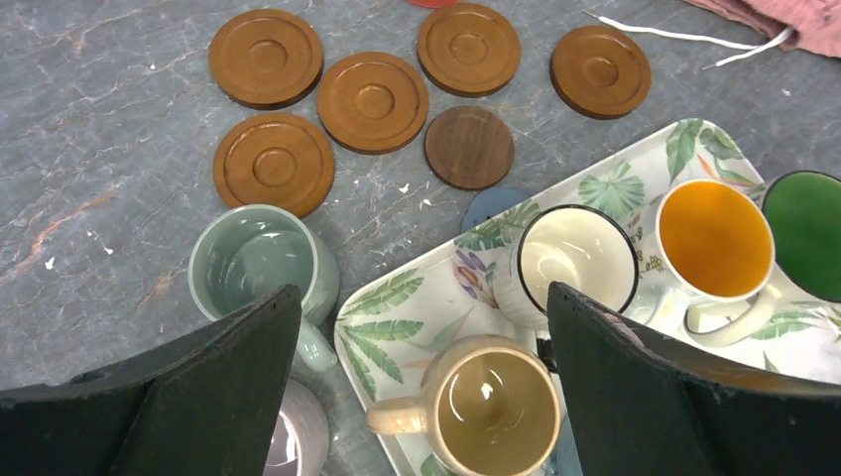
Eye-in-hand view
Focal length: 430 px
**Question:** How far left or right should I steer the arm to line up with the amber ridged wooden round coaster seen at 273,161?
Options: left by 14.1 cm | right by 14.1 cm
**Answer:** left by 14.1 cm

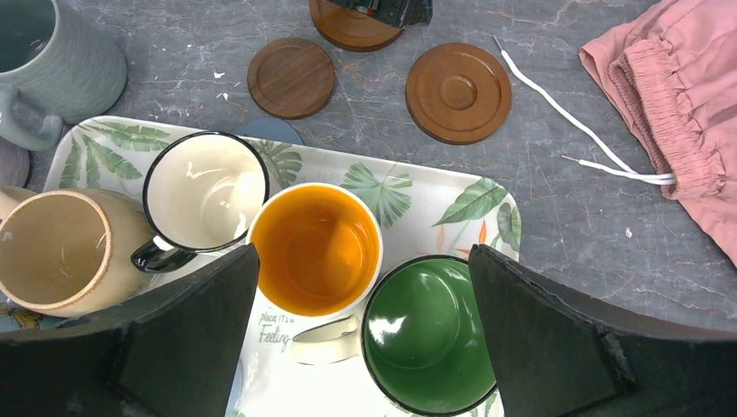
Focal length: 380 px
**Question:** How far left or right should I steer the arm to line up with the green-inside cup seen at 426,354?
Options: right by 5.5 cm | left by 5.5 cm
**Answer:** right by 5.5 cm

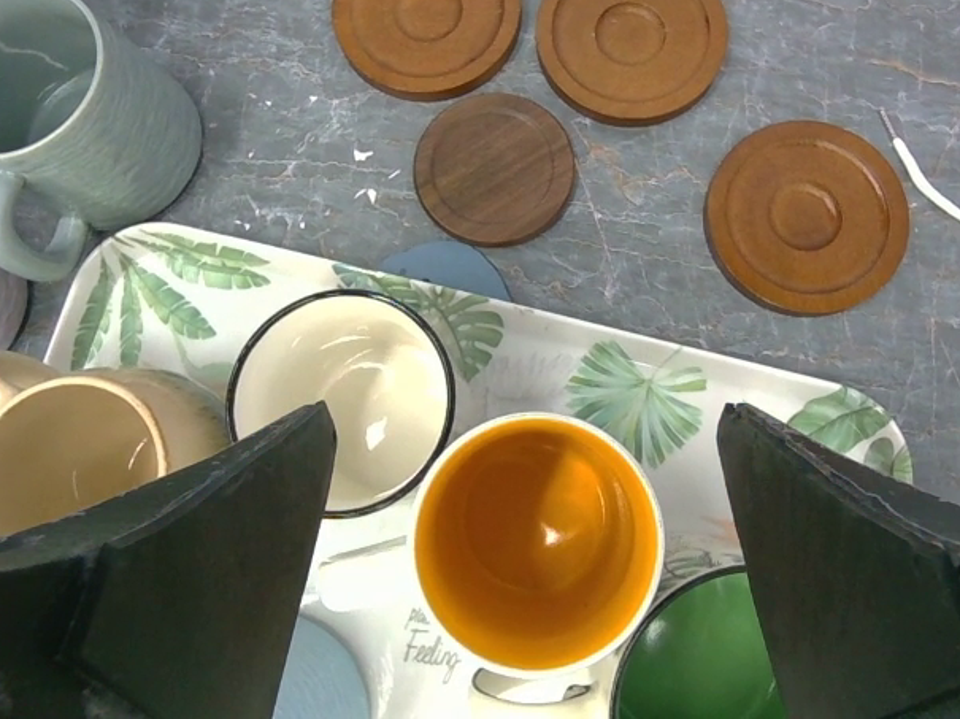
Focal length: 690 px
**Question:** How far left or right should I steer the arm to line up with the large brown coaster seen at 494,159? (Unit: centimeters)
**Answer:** Left by 1.9 cm.

